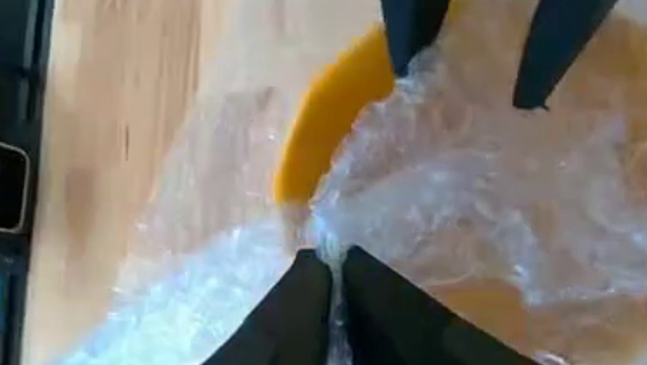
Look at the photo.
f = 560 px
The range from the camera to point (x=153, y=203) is 25 centimeters.
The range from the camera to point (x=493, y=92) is 13 centimeters.
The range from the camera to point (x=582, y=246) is 12 centimeters.
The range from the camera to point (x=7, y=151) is 26 centimeters.
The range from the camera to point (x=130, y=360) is 24 centimeters.
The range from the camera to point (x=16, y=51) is 31 centimeters.
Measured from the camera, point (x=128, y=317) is 24 centimeters away.
